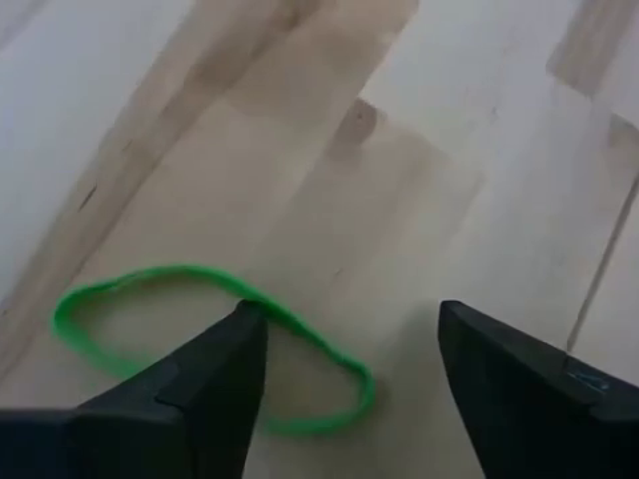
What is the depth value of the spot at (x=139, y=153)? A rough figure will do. About 10cm.
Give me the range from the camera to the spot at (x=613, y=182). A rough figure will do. About 11cm.
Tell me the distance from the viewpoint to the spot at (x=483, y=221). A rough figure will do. About 11cm.
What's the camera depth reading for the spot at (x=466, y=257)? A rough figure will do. About 10cm.
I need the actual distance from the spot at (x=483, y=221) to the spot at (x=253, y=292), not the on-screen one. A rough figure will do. About 6cm.
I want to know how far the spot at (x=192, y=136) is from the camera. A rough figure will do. About 10cm.
